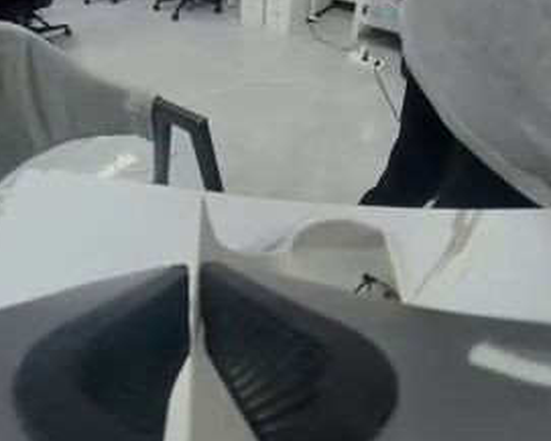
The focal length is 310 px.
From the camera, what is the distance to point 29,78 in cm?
35.5

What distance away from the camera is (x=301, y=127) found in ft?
4.580

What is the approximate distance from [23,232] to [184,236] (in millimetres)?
107

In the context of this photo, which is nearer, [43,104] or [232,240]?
[232,240]

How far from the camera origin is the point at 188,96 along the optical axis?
1.455 m

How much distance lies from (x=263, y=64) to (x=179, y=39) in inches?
27.98

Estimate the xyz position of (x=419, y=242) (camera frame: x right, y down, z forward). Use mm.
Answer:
(89, 17, 197)

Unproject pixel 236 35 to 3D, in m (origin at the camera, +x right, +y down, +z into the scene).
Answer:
(-0.225, -1.310, 1.911)

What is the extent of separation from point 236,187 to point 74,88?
2.595 ft

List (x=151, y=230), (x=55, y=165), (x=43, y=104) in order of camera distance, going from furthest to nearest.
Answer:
(x=55, y=165) → (x=43, y=104) → (x=151, y=230)

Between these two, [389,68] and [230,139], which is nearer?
[230,139]

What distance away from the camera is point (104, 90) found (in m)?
0.423

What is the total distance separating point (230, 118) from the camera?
138.6cm

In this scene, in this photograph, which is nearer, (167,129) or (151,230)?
(151,230)

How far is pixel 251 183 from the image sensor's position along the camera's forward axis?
118.3cm

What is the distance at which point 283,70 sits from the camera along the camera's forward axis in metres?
1.663

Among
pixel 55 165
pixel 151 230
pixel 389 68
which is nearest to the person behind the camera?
pixel 151 230

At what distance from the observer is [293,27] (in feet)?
6.474

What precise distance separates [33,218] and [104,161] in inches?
46.36

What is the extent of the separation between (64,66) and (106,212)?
1.295 ft

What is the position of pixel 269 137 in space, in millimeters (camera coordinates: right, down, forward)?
(-18, -363, 1337)

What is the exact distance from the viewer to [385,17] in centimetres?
181.7

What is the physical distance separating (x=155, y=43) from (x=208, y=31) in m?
0.428
